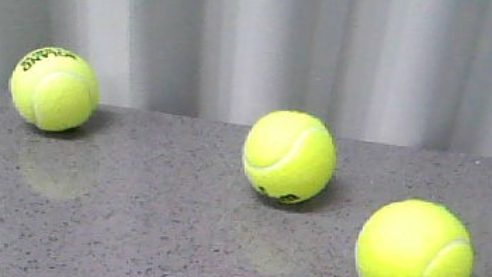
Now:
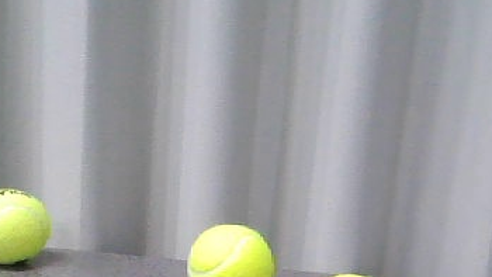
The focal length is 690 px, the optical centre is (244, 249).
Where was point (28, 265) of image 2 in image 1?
[78, 131]
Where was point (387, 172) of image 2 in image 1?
[473, 31]
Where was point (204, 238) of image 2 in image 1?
[261, 127]
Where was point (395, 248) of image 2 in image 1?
[470, 115]
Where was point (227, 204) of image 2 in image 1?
[288, 64]
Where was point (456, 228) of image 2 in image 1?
out of view
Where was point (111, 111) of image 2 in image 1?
out of view
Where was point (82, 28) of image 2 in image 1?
out of view
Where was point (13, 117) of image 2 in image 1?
out of view
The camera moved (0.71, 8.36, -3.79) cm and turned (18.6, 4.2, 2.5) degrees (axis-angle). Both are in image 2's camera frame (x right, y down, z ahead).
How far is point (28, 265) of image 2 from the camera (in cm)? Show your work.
In image 1: (78, 131)
Lens distortion: small
With the camera's turn undone = (78, 131) rotated by (-18.6, -4.2, -2.5) degrees = (23, 366)
Disparity in y = 366 - 265 = 101 px
Pixels from centre = 366 - 249 = 117 px
Depth = (focal length * move down - pixels from centre * move ahead) / disparity = (690 * 8.36 - 117 * (-3.79)) / 101 = (5768.4 - (-443.43)) / 101 = 6211.83 / 101 = 61.5 cm
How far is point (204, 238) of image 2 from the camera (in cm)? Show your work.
In image 1: (261, 127)
Lens distortion: small
With the camera's turn undone = (261, 127) rotated by (-18.6, -4.2, -2.5) degrees = (210, 354)
Disparity in y = 354 - 238 = 116 px
Pixels from centre = 354 - 249 = 105 px
Depth = (focal length * move down - pixels from centre * move ahead) / disparity = (690 * 8.36 - 105 * (-3.79)) / 116 = (5768.4 - (-397.95)) / 116 = 6166.35 / 116 = 53.2 cm
